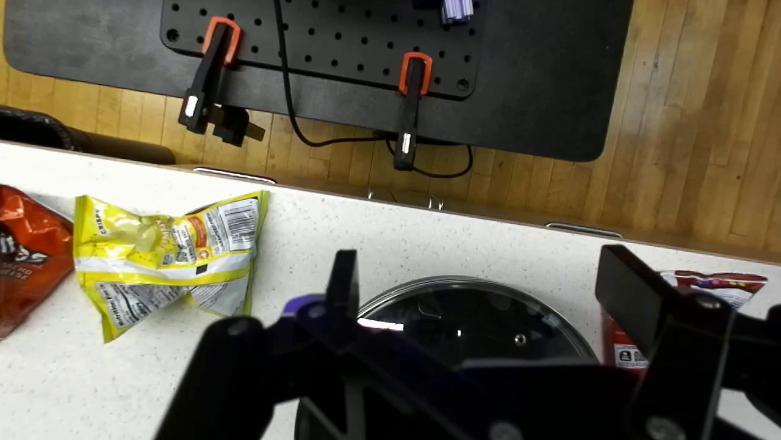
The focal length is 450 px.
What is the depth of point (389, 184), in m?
1.315
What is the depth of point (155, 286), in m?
0.367
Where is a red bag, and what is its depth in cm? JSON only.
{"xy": [36, 233], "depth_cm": 37.0}
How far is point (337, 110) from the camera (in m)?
0.448
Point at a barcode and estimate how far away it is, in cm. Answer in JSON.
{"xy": [240, 211], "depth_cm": 38.8}
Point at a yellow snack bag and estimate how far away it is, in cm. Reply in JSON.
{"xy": [153, 258], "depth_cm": 35.8}
